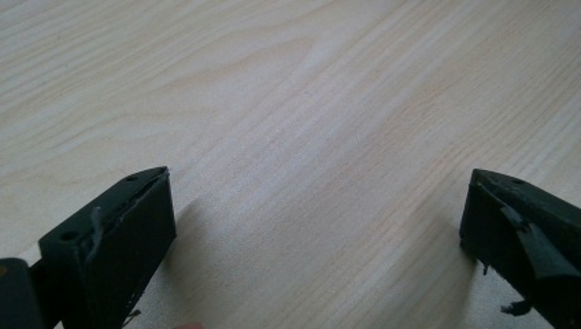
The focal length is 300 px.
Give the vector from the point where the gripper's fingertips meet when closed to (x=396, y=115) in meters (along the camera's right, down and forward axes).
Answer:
(0.033, -0.027, 0.005)

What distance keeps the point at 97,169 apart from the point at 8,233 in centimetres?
3.3

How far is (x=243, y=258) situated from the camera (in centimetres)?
9.5

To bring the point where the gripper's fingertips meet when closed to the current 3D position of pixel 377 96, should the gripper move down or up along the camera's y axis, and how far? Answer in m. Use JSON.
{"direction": "up", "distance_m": 0.036}

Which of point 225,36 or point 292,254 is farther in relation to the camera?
point 225,36

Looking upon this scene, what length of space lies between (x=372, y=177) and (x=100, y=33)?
0.459 feet

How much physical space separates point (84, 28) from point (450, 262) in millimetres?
184

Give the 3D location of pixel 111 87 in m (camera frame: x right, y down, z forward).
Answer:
(-0.076, -0.033, 0.126)

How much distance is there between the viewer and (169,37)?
0.138 metres

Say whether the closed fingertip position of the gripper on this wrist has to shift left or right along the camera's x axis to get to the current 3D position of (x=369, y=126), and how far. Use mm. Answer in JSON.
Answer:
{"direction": "right", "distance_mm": 21}

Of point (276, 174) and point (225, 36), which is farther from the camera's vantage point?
point (225, 36)

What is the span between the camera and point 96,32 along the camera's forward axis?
14.0cm

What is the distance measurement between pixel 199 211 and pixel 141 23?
0.101 m

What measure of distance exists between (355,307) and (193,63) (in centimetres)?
11.5

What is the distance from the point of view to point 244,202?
10.3cm

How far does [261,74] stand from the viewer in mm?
128

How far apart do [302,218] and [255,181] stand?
2.1 cm

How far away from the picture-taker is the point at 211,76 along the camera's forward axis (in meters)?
0.128

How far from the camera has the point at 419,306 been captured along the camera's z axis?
8.9cm

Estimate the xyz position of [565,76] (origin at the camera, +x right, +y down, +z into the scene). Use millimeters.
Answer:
(118, -38, 127)

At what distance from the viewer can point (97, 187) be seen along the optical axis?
10.6cm

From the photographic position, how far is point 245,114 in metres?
0.119

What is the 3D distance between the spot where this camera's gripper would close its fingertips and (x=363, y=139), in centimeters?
2.5

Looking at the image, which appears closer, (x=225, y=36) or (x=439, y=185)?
(x=439, y=185)

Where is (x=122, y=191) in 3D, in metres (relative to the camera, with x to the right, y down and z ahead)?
(-0.041, 0.006, 0.072)
